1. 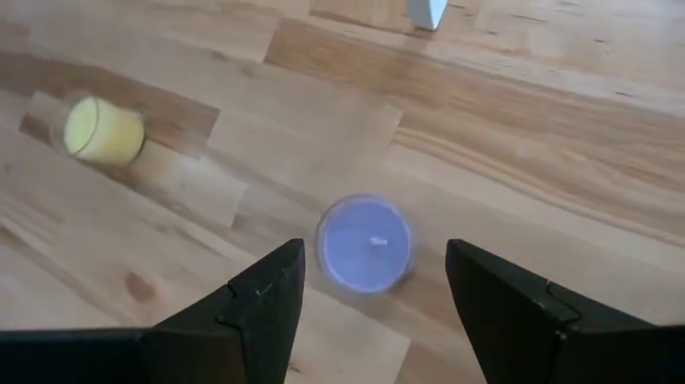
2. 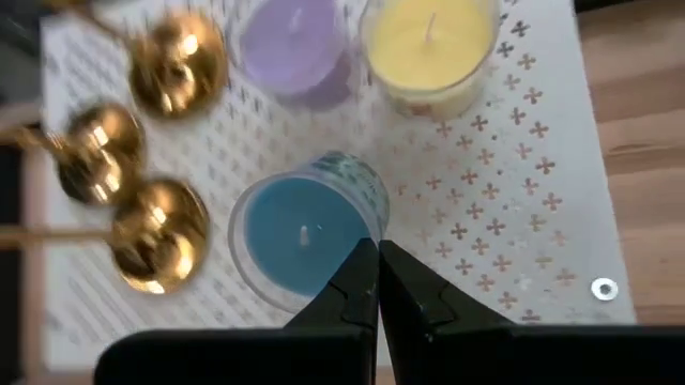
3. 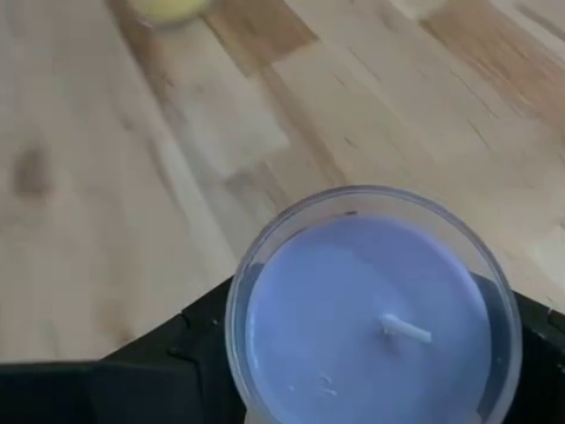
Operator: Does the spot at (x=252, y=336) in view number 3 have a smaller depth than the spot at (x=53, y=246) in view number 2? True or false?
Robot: true
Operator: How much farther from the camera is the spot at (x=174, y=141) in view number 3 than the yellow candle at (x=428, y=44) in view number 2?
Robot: 0.053 metres
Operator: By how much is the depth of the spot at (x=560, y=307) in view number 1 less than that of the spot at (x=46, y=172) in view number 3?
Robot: 0.124 metres
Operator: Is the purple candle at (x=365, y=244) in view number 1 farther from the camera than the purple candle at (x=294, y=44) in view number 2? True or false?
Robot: true
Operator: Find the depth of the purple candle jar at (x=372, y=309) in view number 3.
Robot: 0.070 metres
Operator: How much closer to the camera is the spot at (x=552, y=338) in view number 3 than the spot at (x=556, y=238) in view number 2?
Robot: 0.088 metres
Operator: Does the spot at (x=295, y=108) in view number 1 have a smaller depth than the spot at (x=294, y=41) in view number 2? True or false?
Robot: false
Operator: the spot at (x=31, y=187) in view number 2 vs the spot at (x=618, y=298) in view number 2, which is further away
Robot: the spot at (x=31, y=187) in view number 2
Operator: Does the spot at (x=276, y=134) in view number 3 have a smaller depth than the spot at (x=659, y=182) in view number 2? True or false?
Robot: true
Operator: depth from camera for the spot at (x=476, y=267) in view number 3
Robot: 0.071 metres
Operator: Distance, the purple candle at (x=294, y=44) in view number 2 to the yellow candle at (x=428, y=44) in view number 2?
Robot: 0.059 metres
